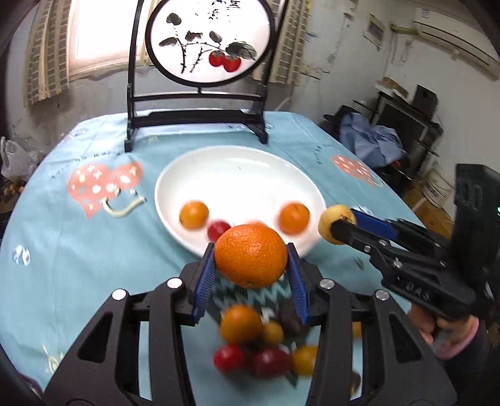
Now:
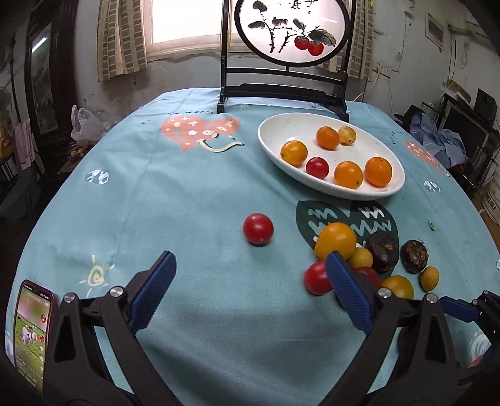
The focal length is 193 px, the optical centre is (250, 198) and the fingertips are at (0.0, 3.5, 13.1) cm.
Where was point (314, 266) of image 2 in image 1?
[223, 351]
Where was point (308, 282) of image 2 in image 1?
[220, 366]
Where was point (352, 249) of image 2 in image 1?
[260, 328]
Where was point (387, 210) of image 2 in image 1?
[306, 260]
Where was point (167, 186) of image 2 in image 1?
[78, 269]
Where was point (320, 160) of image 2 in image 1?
[223, 224]
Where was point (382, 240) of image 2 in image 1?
[293, 313]
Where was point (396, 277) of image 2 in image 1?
[308, 348]
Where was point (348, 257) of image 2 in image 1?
[257, 335]
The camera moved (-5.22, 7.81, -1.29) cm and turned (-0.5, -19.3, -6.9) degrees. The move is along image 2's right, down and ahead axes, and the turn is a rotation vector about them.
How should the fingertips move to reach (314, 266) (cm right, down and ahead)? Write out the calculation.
Match in image 1: (223, 351)
Lens distortion: too large to triangulate
Depth ~ 14.2 cm
Right of the camera ~ 5.2 cm
Down from the camera ~ 5.5 cm
From the fingertips = (right, down, depth) - fingertips = (5.2, 5.5, 14.2) - (0.0, 3.5, 13.1) = (5.2, 2.0, 1.1) cm
Between the fingers? no
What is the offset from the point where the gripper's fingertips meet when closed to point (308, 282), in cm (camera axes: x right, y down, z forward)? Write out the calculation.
Match in image 1: (220, 366)
Lens distortion: too large to triangulate
Depth ~ 13.9 cm
Right of the camera ~ 4.7 cm
Down from the camera ~ 6.8 cm
From the fingertips = (right, down, depth) - fingertips = (4.7, 6.8, 13.9) - (0.0, 3.5, 13.1) = (4.7, 3.3, 0.8) cm
Between the fingers? no
